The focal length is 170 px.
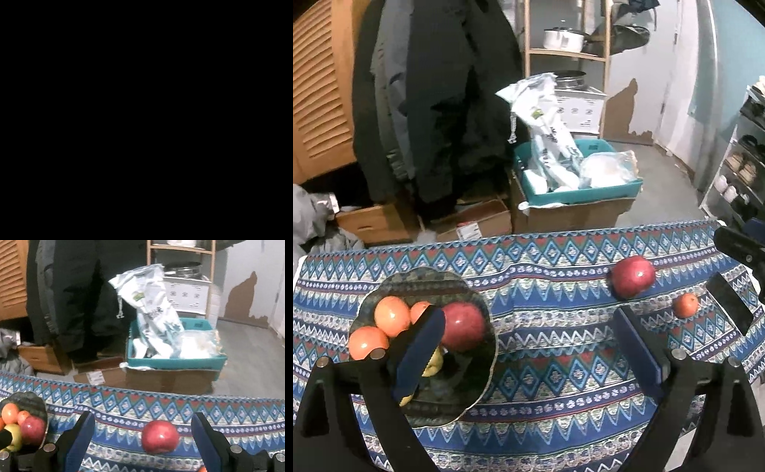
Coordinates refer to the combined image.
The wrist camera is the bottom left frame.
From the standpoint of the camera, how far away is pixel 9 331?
0.839 metres

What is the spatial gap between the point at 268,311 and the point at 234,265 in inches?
24.65

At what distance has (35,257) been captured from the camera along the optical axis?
1.609ft

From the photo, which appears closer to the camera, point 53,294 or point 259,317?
point 53,294

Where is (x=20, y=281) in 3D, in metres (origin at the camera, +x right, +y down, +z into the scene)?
(-0.586, -0.377, 0.602)

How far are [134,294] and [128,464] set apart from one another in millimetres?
480

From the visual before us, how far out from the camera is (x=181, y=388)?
63.1cm

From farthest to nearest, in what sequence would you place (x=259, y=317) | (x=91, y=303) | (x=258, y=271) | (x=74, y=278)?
(x=259, y=317) → (x=258, y=271) → (x=91, y=303) → (x=74, y=278)

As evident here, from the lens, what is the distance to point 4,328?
0.828m

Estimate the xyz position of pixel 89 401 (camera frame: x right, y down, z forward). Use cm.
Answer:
(-12.3, 10.3, 36.5)

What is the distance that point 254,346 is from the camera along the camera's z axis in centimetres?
122.1

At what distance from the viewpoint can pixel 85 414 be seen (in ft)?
0.341

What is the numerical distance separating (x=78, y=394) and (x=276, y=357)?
148.3 centimetres

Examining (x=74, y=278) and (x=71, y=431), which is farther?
(x=74, y=278)

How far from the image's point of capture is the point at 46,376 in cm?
96.1

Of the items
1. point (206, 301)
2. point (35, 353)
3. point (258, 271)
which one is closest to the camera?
point (206, 301)

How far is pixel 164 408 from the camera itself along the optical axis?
368 millimetres

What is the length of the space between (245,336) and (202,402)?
1.314m

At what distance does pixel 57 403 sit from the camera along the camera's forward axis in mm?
392

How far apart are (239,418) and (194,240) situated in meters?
0.751

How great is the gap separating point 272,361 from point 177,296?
1.000 metres

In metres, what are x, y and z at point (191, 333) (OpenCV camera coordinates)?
(0.169, -0.082, 0.571)

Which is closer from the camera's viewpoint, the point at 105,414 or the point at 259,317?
the point at 105,414
